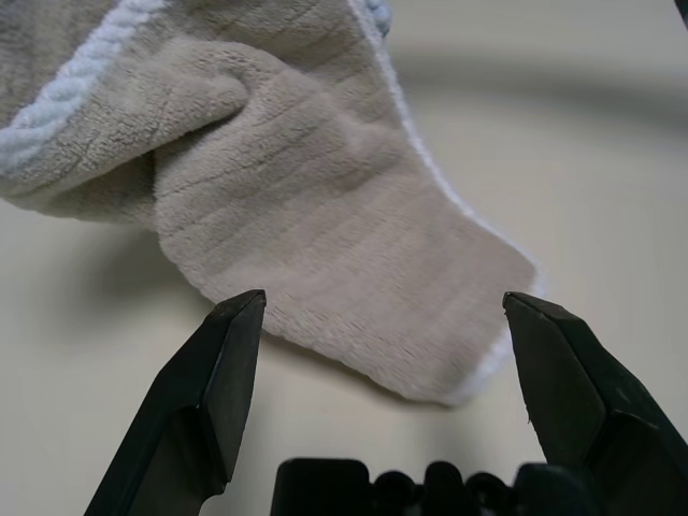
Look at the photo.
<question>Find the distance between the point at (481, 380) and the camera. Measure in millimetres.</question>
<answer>179 mm</answer>
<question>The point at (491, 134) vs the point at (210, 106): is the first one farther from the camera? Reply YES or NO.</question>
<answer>YES</answer>
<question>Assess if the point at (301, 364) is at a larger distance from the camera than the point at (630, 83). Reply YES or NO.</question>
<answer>NO</answer>
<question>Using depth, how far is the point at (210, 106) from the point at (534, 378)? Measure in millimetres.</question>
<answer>145 mm</answer>
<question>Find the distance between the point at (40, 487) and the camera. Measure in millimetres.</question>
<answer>161 mm</answer>
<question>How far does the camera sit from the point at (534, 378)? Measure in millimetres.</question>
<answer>101 mm</answer>
